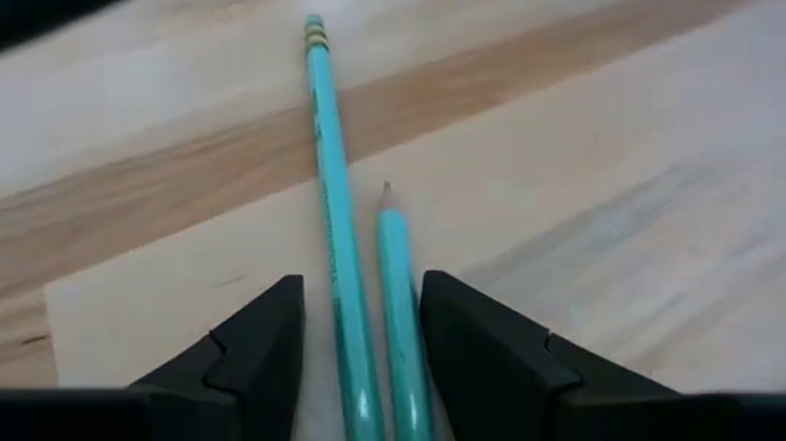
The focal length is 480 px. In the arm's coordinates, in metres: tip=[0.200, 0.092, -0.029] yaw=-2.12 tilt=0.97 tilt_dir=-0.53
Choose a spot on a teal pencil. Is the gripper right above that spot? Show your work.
Teal pencil: at (338, 224)
Spot straight below the gripper: (367, 297)
Offset right in the picture ≈ -0.007 m
Offset up in the picture ≈ 0.015 m
Picture right, in the arm's axes = (cos(yaw), sin(yaw)) = (cos(-2.12), sin(-2.12)) = (-0.522, -0.853)
Picture up, in the arm's axes = (-sin(yaw), cos(yaw)) = (0.853, -0.522)
Move = offset right * picture right + offset up * picture up = -0.007 * (-0.522, -0.853) + 0.015 * (0.853, -0.522) = (0.016, -0.002) m
Goal = tip + move = (0.200, 0.092) + (0.016, -0.002) = (0.216, 0.090) m
Distance to move = sqrt(0.016^2 + (-0.002)^2) = 0.016 m
Lined up (within 0.02 m)? 0.016 < 0.02, so yes
